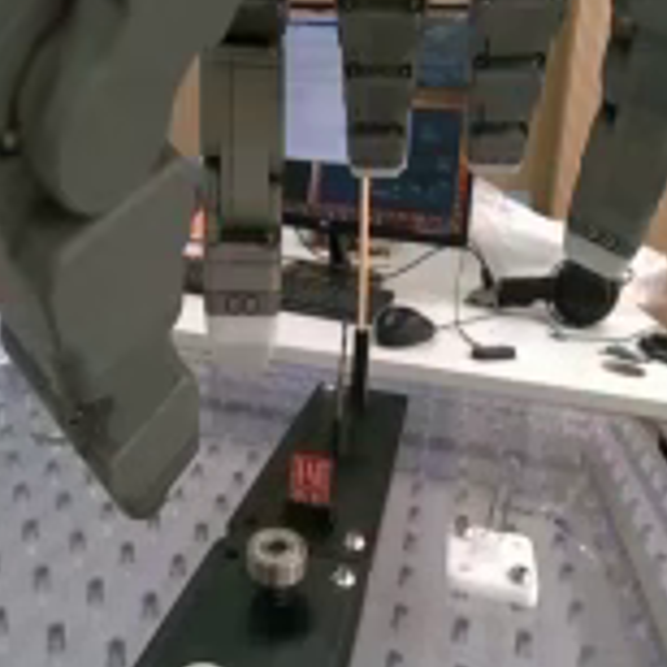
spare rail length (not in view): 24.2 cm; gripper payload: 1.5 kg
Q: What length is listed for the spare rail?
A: 24.2 cm
Q: Need depth of the point at x=469, y=565 from the camera. Answer in a sentence.
A: The camera sees the point at x=469, y=565 at a depth of 26 centimeters.
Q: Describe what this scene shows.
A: Grey robotic fingers hang down into view over a long dark plate that carries a few small fittings and an upright thin rod. Behind it is a desk with a monitor and other computer gear, and the surface below has a repeating pattern.
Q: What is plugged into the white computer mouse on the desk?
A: The computer mouse on the desk is black, not white.
Q: Which is the more distant of the small red block seen at x=309, y=478 and the point at x=331, y=231? Answer in a sentence.
A: Of the small red block seen at x=309, y=478 and the point at x=331, y=231, the one with the larger depth is the point at x=331, y=231.
Q: Say the depth of the point at x=500, y=517. Answer in a sentence.
A: From the lens, the point at x=500, y=517 is about 31 centimeters away.
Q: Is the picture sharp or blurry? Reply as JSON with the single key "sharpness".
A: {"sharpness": "blurry"}
Q: how far is the small red block seen at x=309, y=478 from the point at x=625, y=465 in real life
Answer in a sentence.
A: The point at x=625, y=465 and the small red block seen at x=309, y=478 sit about 22 centimeters from each other.
